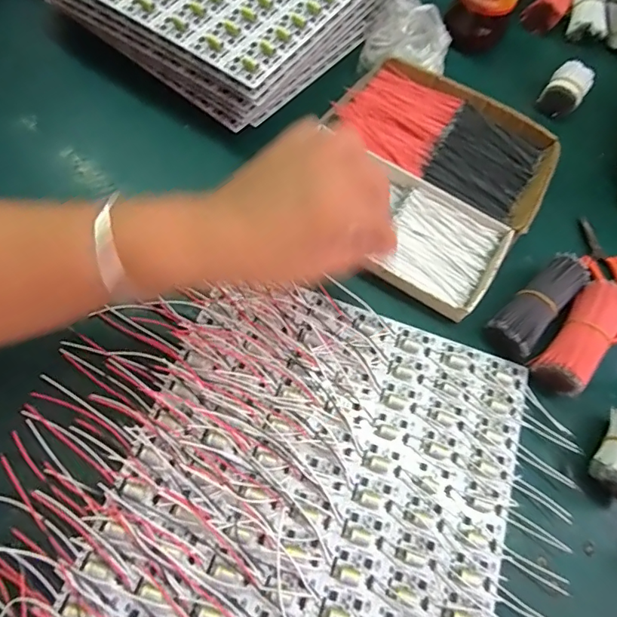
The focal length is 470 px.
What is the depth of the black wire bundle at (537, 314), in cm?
35.1
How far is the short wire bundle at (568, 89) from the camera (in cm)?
46.4
